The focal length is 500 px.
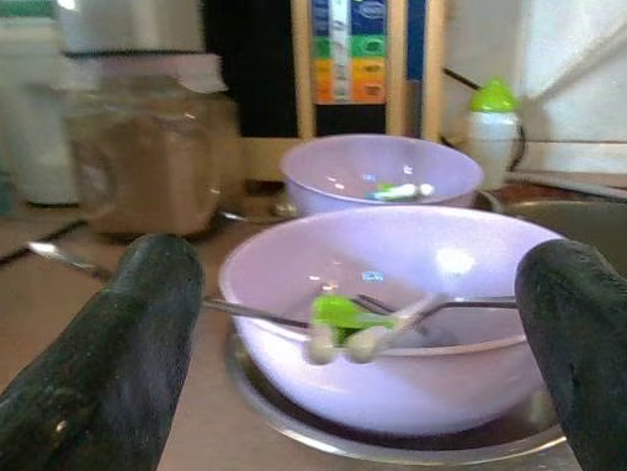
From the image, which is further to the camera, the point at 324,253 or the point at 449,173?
the point at 449,173

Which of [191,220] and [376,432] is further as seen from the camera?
[191,220]

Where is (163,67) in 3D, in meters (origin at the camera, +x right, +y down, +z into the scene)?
(-0.111, -0.124, 0.371)

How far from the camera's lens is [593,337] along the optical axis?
72 mm

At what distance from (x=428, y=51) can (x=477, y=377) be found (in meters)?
0.360

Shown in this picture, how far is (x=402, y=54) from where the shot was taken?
44.6 cm

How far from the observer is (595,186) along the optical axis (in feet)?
1.705

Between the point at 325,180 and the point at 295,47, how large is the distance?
153 mm

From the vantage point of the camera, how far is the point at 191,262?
98mm

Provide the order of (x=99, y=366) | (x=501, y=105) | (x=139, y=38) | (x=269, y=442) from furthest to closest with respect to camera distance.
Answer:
(x=501, y=105) > (x=139, y=38) > (x=269, y=442) > (x=99, y=366)

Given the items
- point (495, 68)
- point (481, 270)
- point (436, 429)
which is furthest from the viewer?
point (495, 68)

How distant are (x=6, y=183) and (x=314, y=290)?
435mm

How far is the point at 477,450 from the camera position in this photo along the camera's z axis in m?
0.165

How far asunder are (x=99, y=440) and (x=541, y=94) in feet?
2.043

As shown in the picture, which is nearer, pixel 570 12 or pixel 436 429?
pixel 436 429

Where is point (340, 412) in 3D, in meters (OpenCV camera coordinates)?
(0.009, 0.061, 0.169)

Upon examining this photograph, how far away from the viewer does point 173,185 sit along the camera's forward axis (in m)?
0.386

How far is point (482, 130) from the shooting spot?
503 mm

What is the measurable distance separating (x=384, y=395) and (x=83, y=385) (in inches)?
4.47

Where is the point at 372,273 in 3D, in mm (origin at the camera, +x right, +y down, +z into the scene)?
(32, 20, 264)

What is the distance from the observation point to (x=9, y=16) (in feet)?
1.570

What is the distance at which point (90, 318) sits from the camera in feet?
0.233

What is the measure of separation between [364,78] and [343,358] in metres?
0.360
